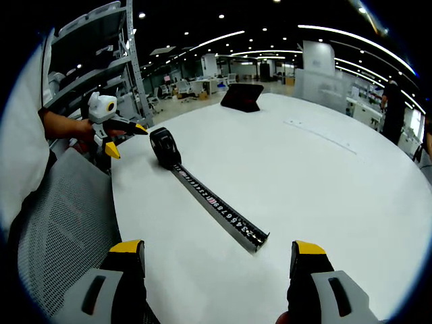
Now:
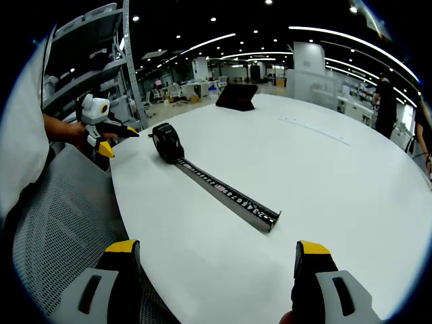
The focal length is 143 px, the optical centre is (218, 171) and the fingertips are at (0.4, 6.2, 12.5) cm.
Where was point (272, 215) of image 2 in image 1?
[260, 235]
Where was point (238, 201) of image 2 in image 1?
[228, 217]
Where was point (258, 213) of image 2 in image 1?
[247, 232]
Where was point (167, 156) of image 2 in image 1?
[162, 163]
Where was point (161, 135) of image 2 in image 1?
[157, 140]
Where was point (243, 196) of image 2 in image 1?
[233, 211]
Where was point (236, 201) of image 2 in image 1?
[226, 216]
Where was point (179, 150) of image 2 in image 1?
[176, 156]
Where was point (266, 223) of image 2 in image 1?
[253, 244]
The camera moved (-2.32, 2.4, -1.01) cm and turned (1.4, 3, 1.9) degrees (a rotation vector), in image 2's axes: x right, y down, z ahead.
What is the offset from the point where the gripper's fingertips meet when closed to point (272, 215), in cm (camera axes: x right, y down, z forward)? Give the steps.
Same point in image 1: (260, 235)
Lens distortion: too large to triangulate
Estimated depth ≈ 17.0 cm
Right of the camera ≈ 7.0 cm
Down from the camera ≈ 5.7 cm
Offset = (right, down, depth) - fingertips = (7.0, 5.7, 17.0) - (0.4, 6.2, 12.5) = (6.6, -0.5, 4.5) cm
Between the fingers? no
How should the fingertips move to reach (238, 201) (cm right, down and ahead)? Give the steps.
Same point in image 1: (228, 217)
Lens distortion: small
Corrected for the turn = (228, 217) rotated by (-1.4, -3, -1.9) degrees = (222, 221)
Shift in y = 221 - 201 = 20 px
Pixels from centre = 221 - 171 = 50 px
Depth = (focal length · move down - pixels from centre · move ahead) / shift = (143 · 2.4 - 50 · (-1.01)) / 20 = (343.2 - (-50.5)) / 20 = 393.7 / 20 = 19.7 cm
Right of the camera ≈ 2.9 cm
Down from the camera ≈ 4.2 cm
Offset = (right, down, depth) - fingertips = (2.9, 4.2, 19.7) - (0.4, 6.2, 12.5) = (2.5, -2.0, 7.2) cm
Between the fingers? no
